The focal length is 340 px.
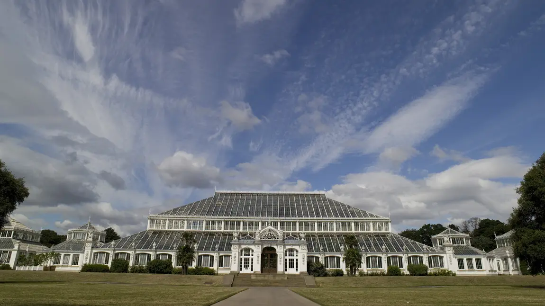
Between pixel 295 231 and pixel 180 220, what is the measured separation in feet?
75.3

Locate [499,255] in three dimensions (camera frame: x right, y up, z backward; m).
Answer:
(49.26, -22.18, -74.19)

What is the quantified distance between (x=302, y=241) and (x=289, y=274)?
5441mm

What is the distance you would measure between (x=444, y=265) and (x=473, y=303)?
142ft

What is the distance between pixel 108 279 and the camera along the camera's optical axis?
4569 centimetres

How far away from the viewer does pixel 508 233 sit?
7469 centimetres

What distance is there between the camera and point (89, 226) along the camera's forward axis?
73.6 meters

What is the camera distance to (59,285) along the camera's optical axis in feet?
104

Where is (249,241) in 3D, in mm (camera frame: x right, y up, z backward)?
(-3827, -14497, -55719)

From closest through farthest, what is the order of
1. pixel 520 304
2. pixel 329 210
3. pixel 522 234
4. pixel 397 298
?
pixel 520 304 < pixel 397 298 < pixel 522 234 < pixel 329 210

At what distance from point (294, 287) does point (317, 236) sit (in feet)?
77.8

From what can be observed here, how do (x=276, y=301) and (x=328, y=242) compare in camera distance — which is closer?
(x=276, y=301)

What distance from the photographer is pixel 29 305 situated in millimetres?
15953

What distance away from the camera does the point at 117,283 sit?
40.1m

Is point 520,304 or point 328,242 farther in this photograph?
point 328,242

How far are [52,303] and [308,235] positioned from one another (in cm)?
5213

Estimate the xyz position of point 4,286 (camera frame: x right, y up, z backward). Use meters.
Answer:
(-22.10, -11.06, -28.22)

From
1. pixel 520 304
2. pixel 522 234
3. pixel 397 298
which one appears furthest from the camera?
pixel 522 234

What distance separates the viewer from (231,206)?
237 feet

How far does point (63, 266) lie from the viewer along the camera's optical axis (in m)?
59.7

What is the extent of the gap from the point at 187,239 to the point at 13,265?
3974 cm

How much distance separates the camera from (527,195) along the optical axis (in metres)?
37.6

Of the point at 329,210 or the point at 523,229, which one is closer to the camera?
the point at 523,229
